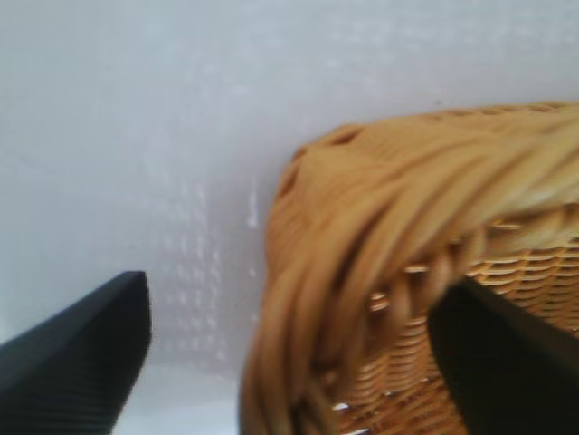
Input: For pixel <35, 331> and pixel <70, 264>, which is farther from the camera? Tell me briefly.
Output: Pixel <70, 264> sits farther back.
Input: For pixel <9, 223> and pixel <376, 120>, which is farther from the camera? Tell me briefly.
Output: Pixel <376, 120> sits farther back.
Input: What's the distance from my viewpoint to pixel <305, 164>, in cm? Tell me briefly.
Output: Maybe 14.0 centimetres.
Input: what depth is pixel <326, 108> at
In cm, please. Tell me briefly.
Output: Looks like 14.6 centimetres.
Input: Estimate the camera's range to pixel <277, 198>. In cm, please. Tell me briefly.
Output: Roughly 15.0 centimetres from the viewpoint.
